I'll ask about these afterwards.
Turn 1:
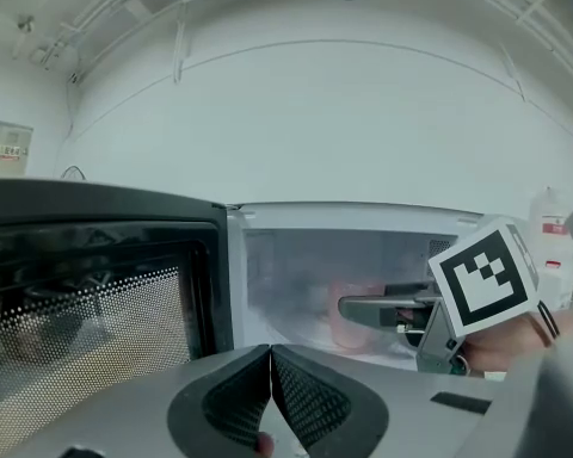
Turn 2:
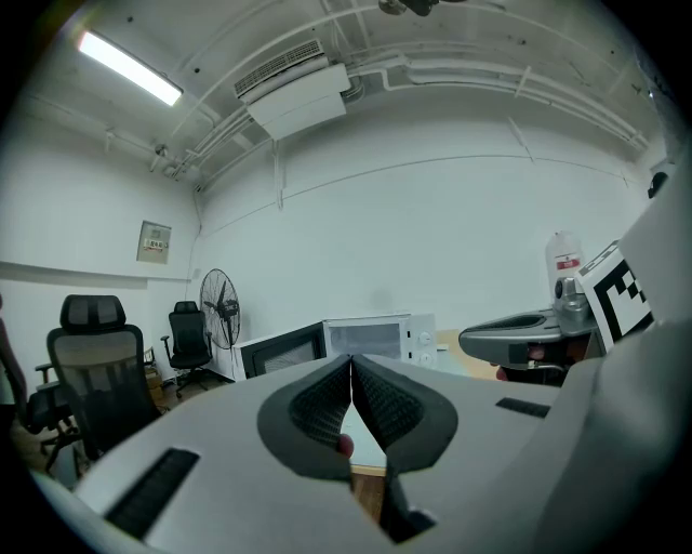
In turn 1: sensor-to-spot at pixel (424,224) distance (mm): 188
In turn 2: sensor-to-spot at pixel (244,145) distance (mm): 1649
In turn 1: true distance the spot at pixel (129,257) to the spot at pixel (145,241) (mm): 15
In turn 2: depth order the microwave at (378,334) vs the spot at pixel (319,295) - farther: spot at pixel (319,295)
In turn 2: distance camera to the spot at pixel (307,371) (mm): 84
